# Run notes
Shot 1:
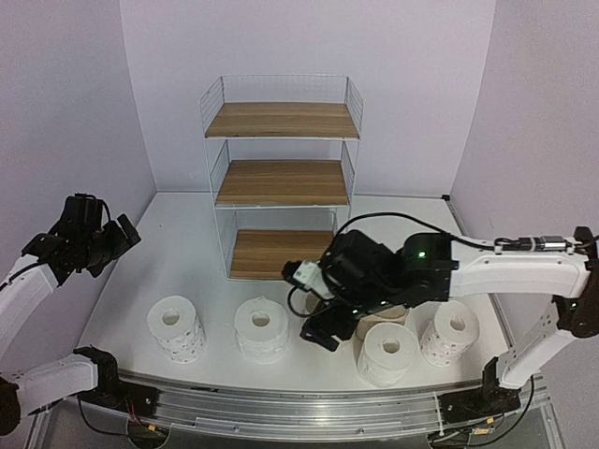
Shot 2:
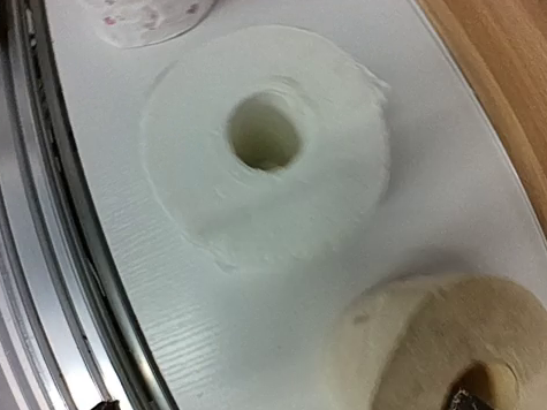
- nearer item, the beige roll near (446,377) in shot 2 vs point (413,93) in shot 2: the beige roll near (446,377) in shot 2
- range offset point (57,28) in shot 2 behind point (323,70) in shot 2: 116 millimetres
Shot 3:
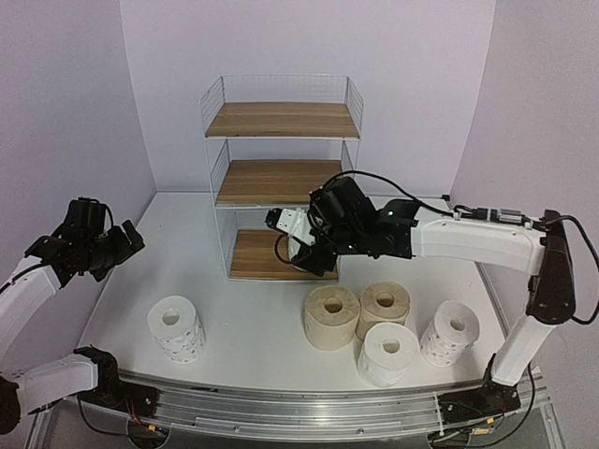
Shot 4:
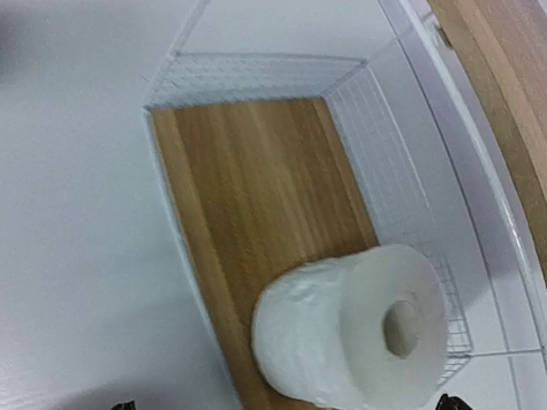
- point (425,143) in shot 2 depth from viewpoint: 277 millimetres
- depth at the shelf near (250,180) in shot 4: 335 millimetres
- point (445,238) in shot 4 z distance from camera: 466 millimetres
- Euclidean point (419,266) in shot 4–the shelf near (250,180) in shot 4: 156 millimetres
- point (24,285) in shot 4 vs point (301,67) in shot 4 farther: point (301,67) in shot 4
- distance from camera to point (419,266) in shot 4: 260 millimetres
